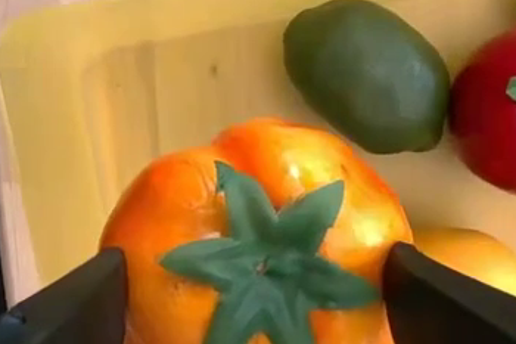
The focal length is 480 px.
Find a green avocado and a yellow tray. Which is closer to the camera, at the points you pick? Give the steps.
Green avocado: pixel (366, 68), depth ≈ 18.1 cm
Yellow tray: pixel (137, 70), depth ≈ 23.7 cm
Depths: 18.1 < 23.7
Closer to the camera: green avocado
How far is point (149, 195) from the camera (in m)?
0.107
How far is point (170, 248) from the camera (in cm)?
10.0
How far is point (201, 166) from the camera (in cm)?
10.6
